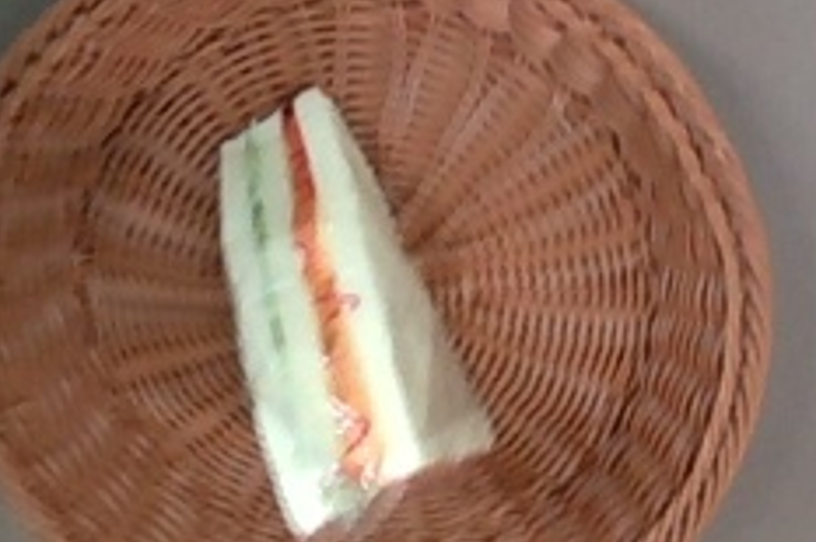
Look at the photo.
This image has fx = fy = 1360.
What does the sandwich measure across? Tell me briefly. It's about 6 cm across.
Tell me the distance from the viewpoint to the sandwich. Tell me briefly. About 44 cm.
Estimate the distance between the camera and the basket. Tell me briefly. It's roughly 52 cm from the lens.
